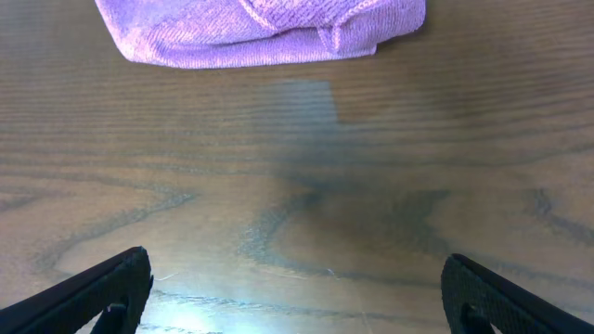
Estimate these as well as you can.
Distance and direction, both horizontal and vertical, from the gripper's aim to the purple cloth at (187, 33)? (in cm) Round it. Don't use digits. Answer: left by seven centimetres, up by seven centimetres
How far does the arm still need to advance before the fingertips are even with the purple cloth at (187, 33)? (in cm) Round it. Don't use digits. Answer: fourteen centimetres
